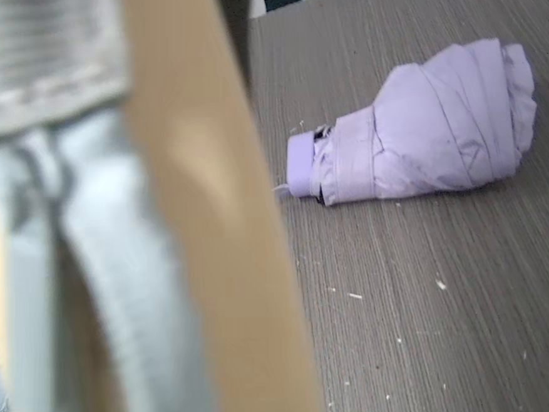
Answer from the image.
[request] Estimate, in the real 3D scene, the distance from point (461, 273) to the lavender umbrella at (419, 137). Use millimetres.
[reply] 94 mm
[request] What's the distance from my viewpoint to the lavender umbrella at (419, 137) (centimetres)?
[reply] 30.7 cm
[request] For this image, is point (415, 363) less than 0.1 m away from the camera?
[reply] no
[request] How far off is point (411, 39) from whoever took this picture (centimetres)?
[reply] 46.7 cm
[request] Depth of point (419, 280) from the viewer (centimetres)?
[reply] 29.4 cm
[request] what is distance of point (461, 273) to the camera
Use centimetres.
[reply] 28.8 cm
